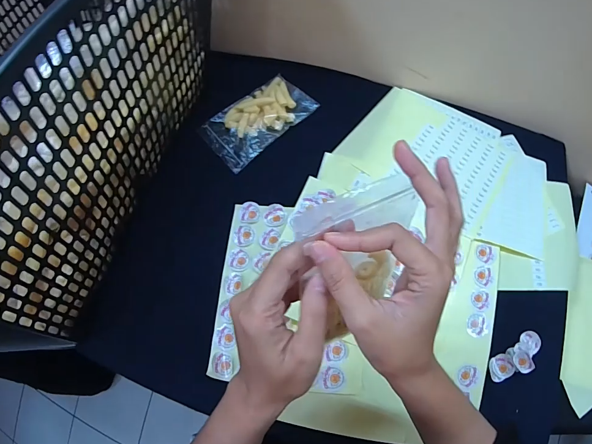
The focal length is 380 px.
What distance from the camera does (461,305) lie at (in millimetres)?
391

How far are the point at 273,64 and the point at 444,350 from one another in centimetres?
46.7

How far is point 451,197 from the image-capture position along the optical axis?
228 millimetres

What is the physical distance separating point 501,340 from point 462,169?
0.766 ft

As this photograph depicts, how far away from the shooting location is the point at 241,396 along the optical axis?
9.47 inches

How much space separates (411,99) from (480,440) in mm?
467

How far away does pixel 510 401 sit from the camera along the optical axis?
0.348 m

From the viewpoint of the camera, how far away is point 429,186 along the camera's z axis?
0.695 ft

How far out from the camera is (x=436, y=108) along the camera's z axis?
521 millimetres

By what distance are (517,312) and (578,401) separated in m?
0.204

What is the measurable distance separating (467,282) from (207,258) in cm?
30.7

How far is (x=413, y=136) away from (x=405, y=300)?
0.353 metres

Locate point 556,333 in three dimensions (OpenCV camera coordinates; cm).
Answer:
(32.0, 14.3, 37.4)

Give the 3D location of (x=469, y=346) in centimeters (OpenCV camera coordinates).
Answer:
(18.8, 14.0, 37.1)

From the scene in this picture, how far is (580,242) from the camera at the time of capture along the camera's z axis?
494 mm

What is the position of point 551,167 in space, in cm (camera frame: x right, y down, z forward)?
(38.2, -8.4, 47.1)

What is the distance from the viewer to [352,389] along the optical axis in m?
0.361

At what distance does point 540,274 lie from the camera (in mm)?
405

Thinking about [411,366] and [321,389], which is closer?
[411,366]
